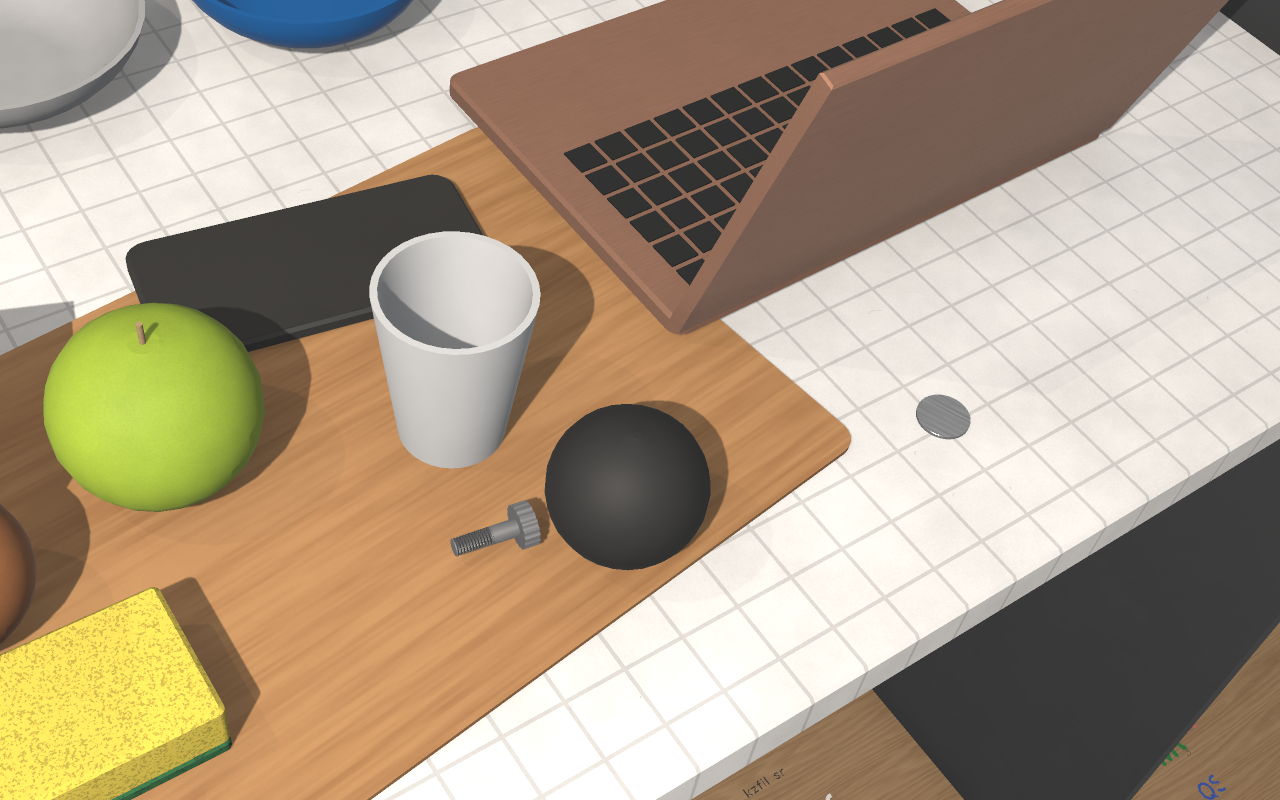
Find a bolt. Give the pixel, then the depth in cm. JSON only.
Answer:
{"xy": [503, 531], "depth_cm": 60.9}

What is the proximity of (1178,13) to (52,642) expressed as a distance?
0.56 metres

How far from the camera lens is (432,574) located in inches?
23.92

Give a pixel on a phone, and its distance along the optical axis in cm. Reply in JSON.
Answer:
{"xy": [294, 260], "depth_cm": 69.8}

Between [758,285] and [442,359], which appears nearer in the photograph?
[442,359]

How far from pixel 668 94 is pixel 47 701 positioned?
445 mm

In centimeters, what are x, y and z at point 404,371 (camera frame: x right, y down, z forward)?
(-9.3, -1.1, 59.0)

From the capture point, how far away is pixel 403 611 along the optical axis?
0.59m

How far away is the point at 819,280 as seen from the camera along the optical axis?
0.74 meters

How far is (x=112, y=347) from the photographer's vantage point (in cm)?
56.6

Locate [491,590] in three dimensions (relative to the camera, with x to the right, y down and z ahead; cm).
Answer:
(-6.0, 7.7, 60.6)

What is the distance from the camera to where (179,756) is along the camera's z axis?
1.743 feet

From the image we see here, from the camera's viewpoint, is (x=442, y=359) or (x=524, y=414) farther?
(x=524, y=414)

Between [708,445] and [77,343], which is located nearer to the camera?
[77,343]

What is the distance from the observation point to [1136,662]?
4.078ft

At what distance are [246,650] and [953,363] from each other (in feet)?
1.15

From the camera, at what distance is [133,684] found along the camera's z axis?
529 mm

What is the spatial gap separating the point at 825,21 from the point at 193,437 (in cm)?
46.3

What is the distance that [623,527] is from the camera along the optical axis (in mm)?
575
